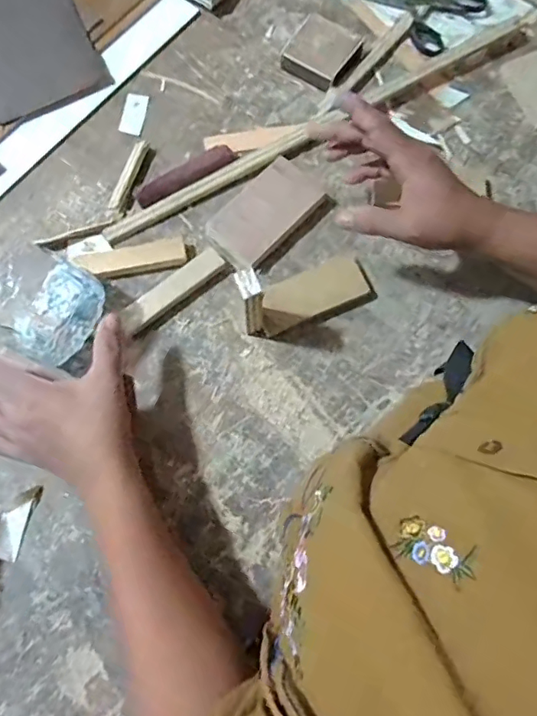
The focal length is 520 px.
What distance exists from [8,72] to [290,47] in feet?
0.940

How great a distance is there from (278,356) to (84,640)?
279 mm

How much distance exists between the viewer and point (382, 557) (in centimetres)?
23.6

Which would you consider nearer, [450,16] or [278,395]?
[278,395]

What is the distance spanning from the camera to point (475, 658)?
0.190 meters

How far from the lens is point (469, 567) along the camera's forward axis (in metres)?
0.215

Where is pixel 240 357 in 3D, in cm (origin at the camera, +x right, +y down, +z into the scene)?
(-2.7, -0.1, 47.2)

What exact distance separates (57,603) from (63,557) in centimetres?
3.5

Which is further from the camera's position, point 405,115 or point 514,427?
point 405,115

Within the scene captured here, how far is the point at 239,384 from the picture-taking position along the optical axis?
0.467 meters

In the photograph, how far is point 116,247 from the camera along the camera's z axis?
19.05 inches

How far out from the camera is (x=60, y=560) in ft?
1.387

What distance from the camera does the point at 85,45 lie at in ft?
1.706

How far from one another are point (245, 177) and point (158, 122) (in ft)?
0.376

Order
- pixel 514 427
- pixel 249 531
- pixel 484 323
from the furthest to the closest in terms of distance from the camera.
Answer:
pixel 484 323 → pixel 249 531 → pixel 514 427

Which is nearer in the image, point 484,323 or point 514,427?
point 514,427

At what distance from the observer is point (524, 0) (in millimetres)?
582

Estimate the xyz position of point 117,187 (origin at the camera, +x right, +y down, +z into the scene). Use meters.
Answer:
(-0.150, -0.169, 0.500)

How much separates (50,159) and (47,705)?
1.583 ft

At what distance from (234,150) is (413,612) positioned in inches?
17.45

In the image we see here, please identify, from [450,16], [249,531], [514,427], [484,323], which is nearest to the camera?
[514,427]

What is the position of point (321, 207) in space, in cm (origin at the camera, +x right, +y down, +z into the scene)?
(5.0, -14.7, 50.8)

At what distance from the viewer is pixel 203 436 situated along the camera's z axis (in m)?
0.455
